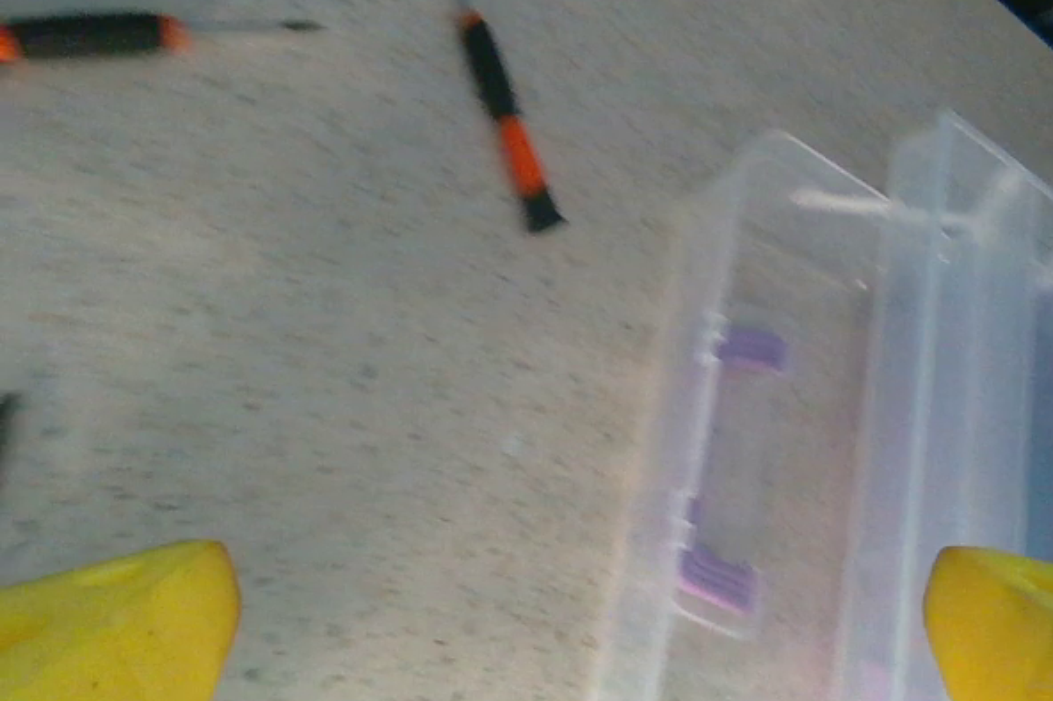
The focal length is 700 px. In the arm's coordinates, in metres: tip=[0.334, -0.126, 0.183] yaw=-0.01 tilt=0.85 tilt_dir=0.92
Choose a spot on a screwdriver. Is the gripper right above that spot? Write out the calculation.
Screwdriver: pixel (484, 61)
Where the gripper would land: (300, 500)
Gap right in the picture ≈ 0.057 m
Gap up in the picture ≈ 0.174 m
Picture right, in the arm's axes = (cos(yaw), sin(yaw)) = (cos(-0.01), sin(-0.01)) = (1.000, -0.010)
Picture up, in the arm's axes = (-sin(yaw), cos(yaw)) = (0.010, 1.000)
Move = gap right × picture right + gap up × picture up = 0.057 × (1.000, -0.010) + 0.174 × (0.010, 1.000) = (0.059, 0.173) m
New position = tip + move = (0.334, -0.126) + (0.059, 0.173) = (0.393, 0.047) m
Length of the move = √(0.059² + 0.173²) = 0.183 m
Lined up (within 0.02 m)? 0.183 ≥ 0.02, so no
